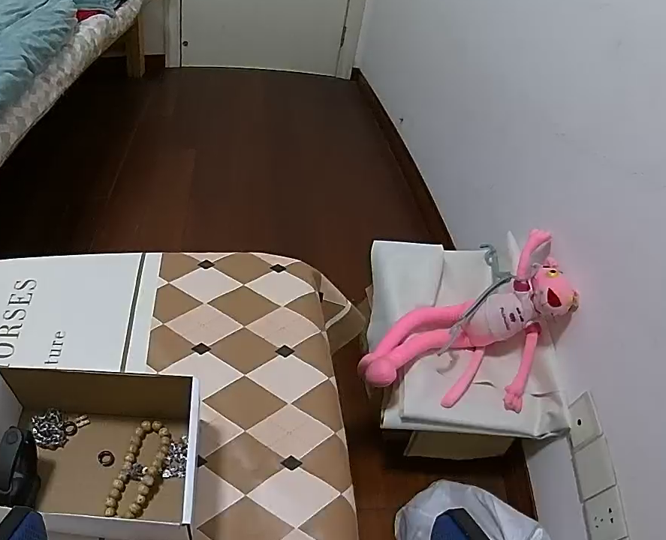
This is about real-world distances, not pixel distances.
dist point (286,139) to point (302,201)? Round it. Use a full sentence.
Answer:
The real-world distance between point (286,139) and point (302,201) is approximately 0.4 metres.
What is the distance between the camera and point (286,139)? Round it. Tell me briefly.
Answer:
Point (286,139) lies at roughly 1.7 metres from the camera.
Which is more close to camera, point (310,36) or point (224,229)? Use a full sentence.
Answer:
Comparing how far point (310,36) and point (224,229) are from the camera, the nearer is point (224,229).
